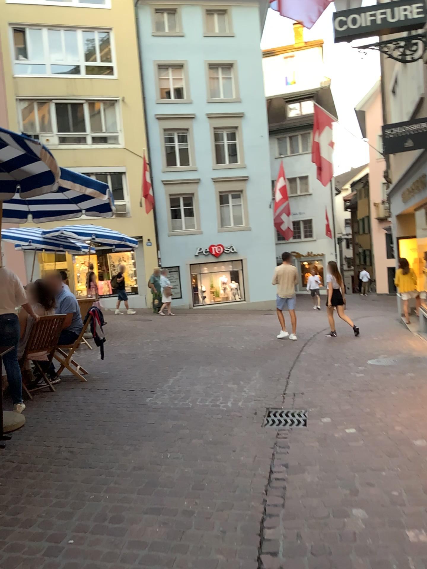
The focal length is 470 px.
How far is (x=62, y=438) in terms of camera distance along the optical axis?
12.3 ft

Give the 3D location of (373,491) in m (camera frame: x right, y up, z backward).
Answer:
(0.91, -1.21, -2.69)

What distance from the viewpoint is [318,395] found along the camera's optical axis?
469 centimetres

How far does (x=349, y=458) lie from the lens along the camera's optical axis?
317 centimetres

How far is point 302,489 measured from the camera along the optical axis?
2791 mm

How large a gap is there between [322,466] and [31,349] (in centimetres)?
320

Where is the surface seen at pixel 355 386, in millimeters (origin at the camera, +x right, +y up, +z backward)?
(1458, -1104, -4828)

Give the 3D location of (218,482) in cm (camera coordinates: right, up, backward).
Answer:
(3, -127, -294)

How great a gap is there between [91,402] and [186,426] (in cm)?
126

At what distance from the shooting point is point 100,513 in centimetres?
261

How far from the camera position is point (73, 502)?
274 centimetres

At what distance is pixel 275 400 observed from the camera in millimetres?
4664

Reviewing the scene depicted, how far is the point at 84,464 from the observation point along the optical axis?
10.6 ft

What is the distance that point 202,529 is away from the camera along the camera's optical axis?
8.03 ft

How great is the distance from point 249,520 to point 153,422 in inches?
67.6
